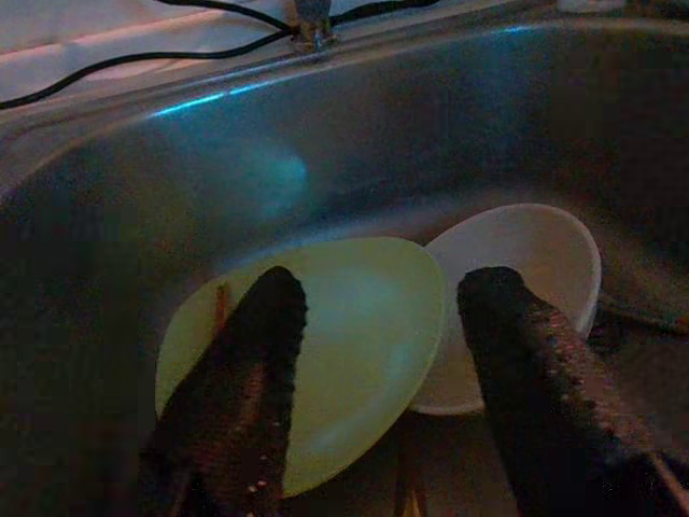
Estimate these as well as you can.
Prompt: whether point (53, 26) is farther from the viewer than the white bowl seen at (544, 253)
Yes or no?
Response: yes

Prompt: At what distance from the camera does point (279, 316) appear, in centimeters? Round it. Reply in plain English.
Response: Point (279, 316) appears at a camera distance of 8 cm.

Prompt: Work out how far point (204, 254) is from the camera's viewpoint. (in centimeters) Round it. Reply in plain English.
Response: The camera sees point (204, 254) at a depth of 37 cm.

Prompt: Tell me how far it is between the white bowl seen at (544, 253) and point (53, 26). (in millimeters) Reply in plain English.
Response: The white bowl seen at (544, 253) and point (53, 26) are 414 mm apart.

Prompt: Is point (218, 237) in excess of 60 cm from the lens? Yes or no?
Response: no

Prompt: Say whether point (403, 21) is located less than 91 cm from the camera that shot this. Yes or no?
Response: yes

